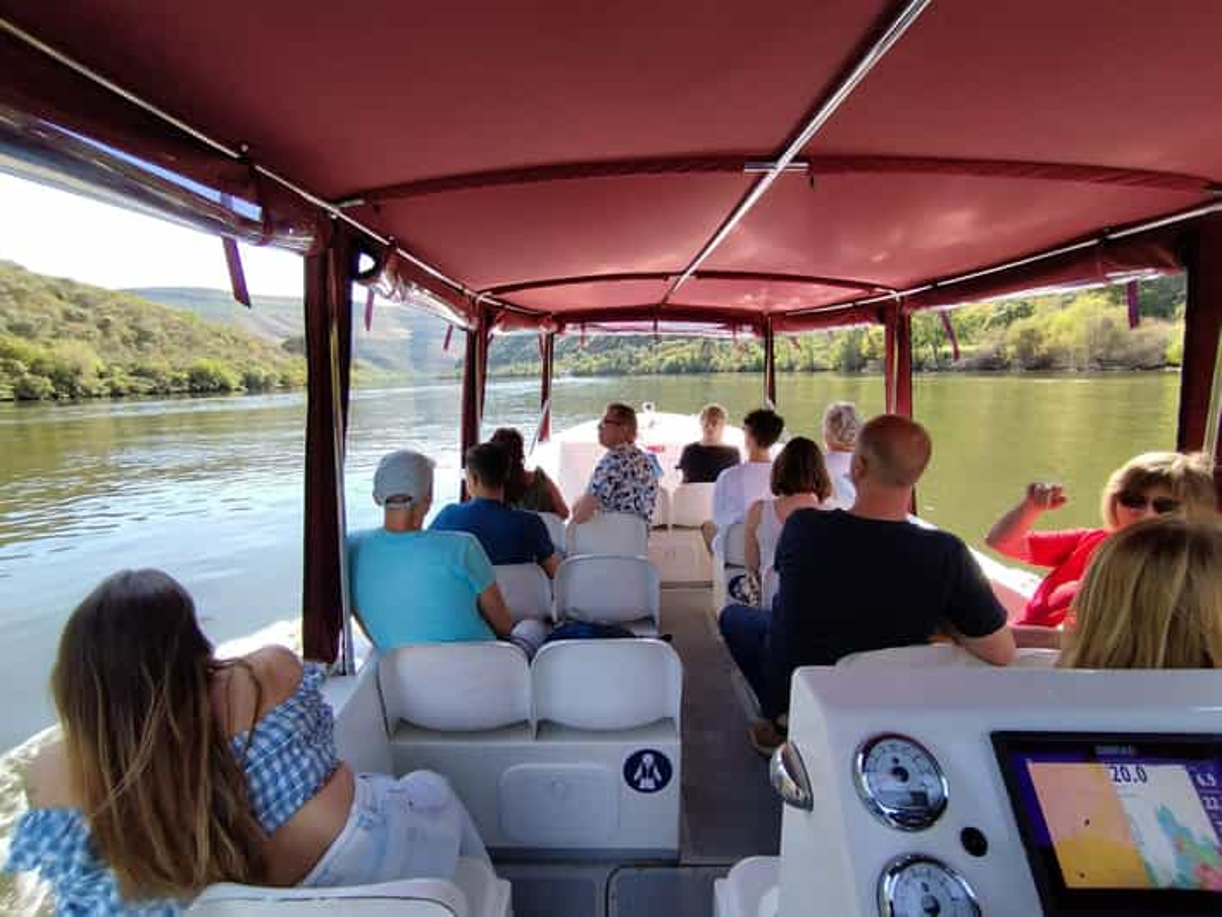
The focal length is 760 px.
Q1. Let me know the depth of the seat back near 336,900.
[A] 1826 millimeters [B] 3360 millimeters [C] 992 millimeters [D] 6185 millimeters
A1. C

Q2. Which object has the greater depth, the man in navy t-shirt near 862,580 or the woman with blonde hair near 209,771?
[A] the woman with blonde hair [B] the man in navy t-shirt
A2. B

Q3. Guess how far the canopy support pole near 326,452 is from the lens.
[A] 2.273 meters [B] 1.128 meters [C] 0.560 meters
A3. A

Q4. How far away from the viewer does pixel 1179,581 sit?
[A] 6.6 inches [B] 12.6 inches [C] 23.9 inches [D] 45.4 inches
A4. D

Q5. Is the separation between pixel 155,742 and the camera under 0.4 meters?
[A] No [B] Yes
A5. A

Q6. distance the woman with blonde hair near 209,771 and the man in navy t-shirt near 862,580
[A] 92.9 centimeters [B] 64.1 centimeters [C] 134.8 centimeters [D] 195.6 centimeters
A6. C

